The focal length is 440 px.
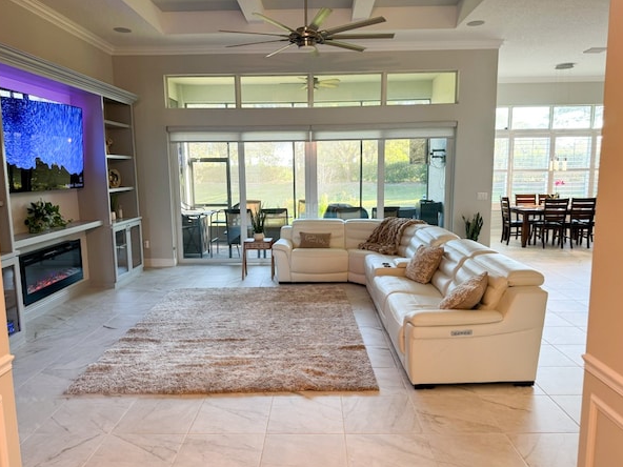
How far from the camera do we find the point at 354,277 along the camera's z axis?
6090 mm

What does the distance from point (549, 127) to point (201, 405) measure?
406 inches

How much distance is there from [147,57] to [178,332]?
189 inches

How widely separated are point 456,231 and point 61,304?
5.87 m

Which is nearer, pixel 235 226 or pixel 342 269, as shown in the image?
pixel 342 269

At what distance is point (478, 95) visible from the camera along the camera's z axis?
696cm

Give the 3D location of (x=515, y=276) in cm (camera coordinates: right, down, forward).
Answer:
(147, 31, 316)

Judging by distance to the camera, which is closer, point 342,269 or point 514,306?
point 514,306

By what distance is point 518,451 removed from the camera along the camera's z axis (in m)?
2.48

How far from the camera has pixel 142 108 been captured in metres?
7.04

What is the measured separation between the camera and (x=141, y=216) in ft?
23.8

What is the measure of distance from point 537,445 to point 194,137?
6317 millimetres

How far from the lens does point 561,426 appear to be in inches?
108

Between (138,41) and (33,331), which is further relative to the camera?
(138,41)

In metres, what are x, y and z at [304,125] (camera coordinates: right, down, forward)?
(-0.11, -1.75, 7.09)

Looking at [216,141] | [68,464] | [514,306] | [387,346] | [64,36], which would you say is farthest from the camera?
[216,141]

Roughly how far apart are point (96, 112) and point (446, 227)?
18.3 feet

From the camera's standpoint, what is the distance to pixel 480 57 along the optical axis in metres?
6.87

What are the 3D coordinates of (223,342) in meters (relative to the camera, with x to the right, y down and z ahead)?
(-0.81, 1.00, 3.99)

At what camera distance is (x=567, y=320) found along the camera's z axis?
4659 mm

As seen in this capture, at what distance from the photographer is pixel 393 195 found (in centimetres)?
752

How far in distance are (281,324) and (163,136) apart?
13.9 ft

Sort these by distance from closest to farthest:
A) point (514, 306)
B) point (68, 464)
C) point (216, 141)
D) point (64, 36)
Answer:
point (68, 464)
point (514, 306)
point (64, 36)
point (216, 141)
